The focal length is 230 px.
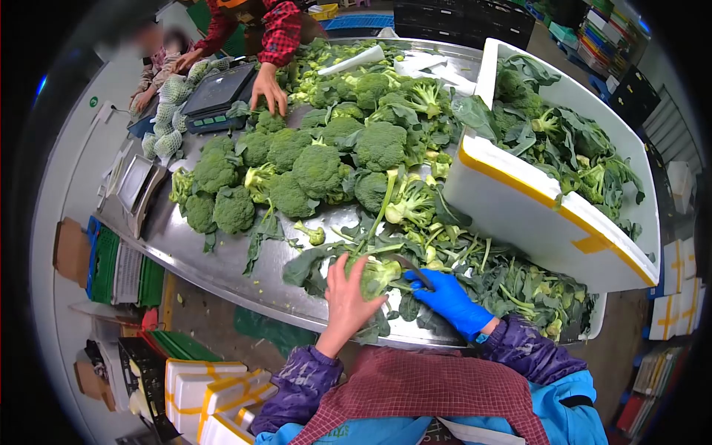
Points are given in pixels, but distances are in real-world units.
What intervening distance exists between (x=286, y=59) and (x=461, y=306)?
802 millimetres

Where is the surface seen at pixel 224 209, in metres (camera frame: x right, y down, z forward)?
(-0.337, -0.043, 0.484)

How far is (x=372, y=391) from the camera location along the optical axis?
0.710 ft

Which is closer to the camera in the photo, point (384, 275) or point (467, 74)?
point (384, 275)

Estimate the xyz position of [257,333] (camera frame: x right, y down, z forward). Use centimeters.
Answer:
(-63.9, 64.1, 117.1)

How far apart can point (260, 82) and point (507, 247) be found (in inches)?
31.54

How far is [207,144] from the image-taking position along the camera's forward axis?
0.513 m

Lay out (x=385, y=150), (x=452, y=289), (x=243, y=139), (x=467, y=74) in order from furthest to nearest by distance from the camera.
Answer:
(x=467, y=74)
(x=243, y=139)
(x=385, y=150)
(x=452, y=289)

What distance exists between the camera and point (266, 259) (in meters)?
0.547

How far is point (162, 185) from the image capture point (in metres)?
0.668

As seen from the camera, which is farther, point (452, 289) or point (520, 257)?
point (520, 257)

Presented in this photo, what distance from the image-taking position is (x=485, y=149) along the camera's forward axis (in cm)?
26.3

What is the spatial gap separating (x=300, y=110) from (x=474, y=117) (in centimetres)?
62.6

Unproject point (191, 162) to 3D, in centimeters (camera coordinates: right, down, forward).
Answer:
(-68.6, -25.8, 69.9)

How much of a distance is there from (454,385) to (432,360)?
59 millimetres

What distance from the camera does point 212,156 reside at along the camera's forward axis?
1.469ft

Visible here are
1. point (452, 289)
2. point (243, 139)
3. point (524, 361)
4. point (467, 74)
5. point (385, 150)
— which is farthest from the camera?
point (467, 74)

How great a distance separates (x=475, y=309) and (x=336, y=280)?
24.5cm

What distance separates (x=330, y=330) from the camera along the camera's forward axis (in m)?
0.342

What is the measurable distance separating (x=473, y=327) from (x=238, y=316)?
1.367 m

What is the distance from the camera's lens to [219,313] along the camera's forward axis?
1259 mm

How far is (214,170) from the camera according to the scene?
0.447m

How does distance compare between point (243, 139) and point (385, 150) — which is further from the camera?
point (243, 139)
